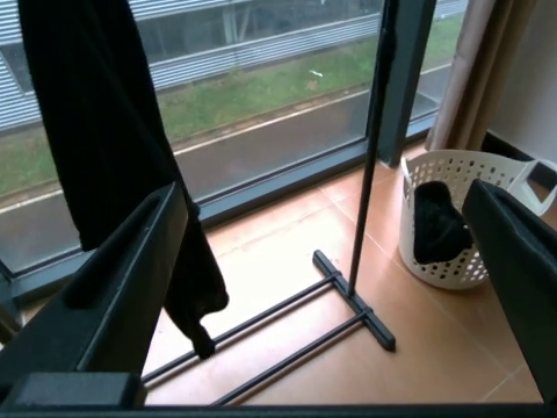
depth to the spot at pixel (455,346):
106.4 cm
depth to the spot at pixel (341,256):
130.1 cm
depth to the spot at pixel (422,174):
127.7 cm
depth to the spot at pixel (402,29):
132.6 cm
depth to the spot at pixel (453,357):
104.2 cm
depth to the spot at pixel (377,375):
100.9 cm
